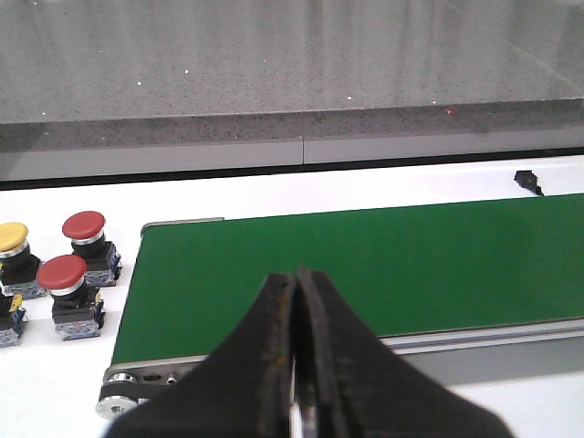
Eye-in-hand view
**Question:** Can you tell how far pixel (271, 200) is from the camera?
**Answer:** 0.581 m

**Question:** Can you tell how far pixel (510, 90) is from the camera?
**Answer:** 0.614 m

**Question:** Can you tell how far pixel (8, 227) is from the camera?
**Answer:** 0.422 m

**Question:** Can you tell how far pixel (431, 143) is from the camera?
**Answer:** 0.632 m

